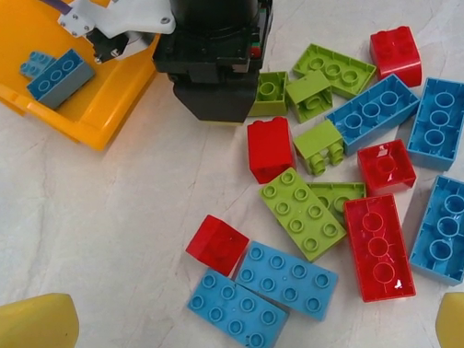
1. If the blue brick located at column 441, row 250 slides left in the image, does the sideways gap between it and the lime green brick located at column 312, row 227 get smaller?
yes
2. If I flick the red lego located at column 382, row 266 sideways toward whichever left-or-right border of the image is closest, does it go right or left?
right
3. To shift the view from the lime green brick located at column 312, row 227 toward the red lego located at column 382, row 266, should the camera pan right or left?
right
